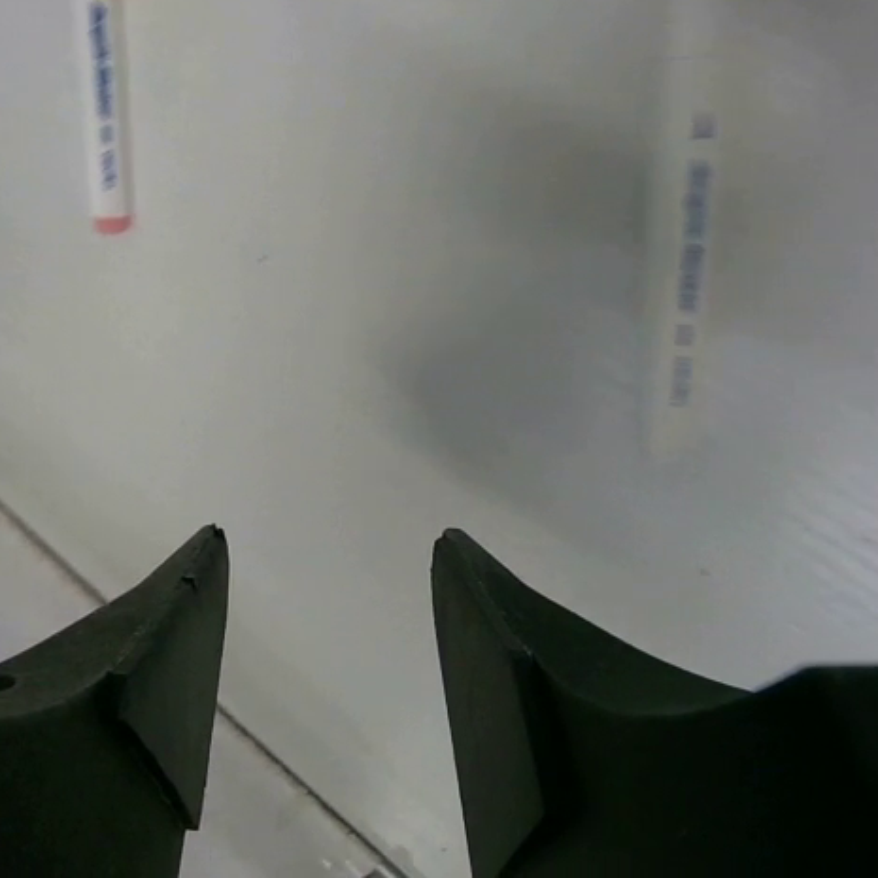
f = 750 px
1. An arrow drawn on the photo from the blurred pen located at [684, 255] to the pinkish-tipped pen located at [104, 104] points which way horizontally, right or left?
Left
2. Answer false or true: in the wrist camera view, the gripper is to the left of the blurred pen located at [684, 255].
True
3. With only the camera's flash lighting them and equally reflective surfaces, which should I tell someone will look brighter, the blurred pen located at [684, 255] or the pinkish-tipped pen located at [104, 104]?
The blurred pen
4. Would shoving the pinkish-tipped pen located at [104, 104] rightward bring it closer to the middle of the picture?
Yes
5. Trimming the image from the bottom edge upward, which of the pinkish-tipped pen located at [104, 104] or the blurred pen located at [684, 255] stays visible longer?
The pinkish-tipped pen
